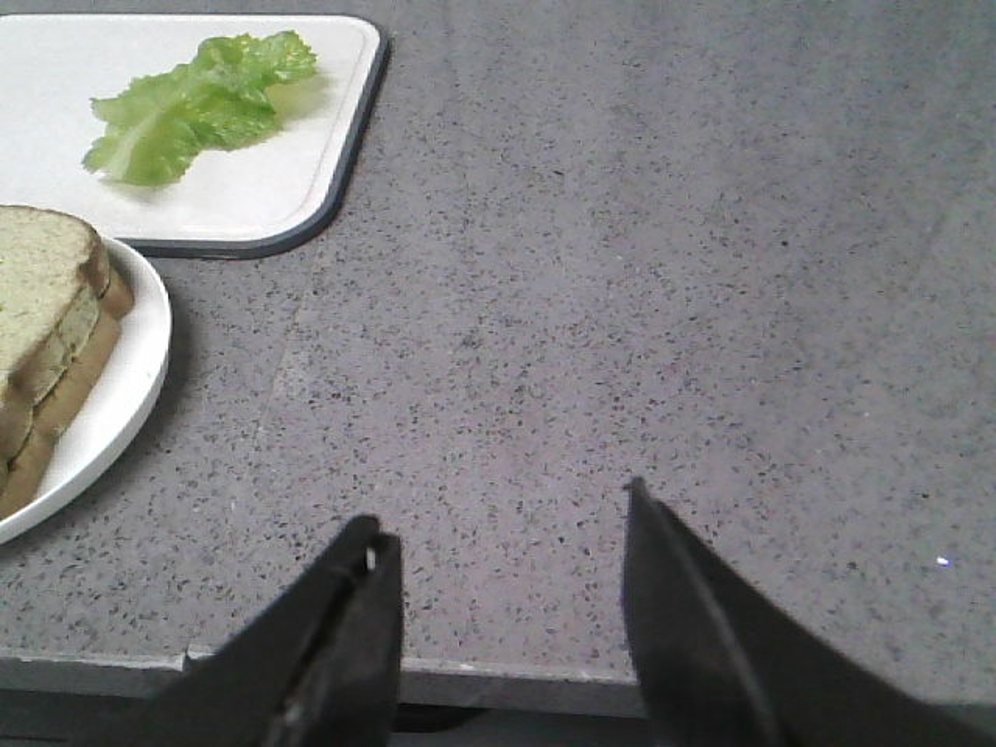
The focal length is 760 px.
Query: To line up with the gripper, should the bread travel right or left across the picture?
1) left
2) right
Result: 2
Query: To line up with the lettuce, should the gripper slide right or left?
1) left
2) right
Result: 1
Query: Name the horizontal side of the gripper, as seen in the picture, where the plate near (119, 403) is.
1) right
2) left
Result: 2
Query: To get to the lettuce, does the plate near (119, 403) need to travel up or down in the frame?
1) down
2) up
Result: 2
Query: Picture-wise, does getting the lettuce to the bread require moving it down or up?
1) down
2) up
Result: 1
